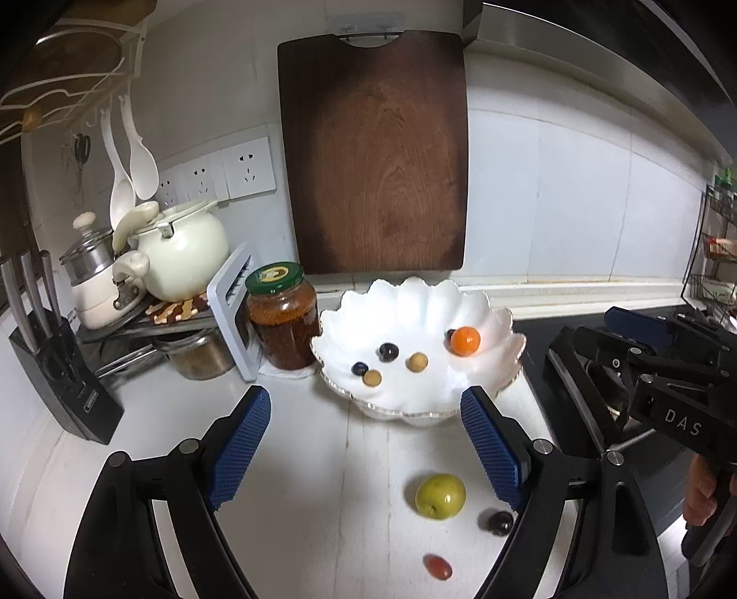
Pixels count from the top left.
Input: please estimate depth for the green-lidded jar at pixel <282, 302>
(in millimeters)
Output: 355 mm
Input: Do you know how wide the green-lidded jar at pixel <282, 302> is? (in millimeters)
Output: 92 mm
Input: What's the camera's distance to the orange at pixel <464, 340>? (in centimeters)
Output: 38.9 cm
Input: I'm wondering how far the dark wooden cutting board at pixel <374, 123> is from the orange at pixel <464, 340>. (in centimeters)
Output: 33.3 cm
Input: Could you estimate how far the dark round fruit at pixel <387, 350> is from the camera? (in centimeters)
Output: 39.8 cm
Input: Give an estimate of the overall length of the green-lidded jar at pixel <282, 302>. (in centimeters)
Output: 15.9 cm
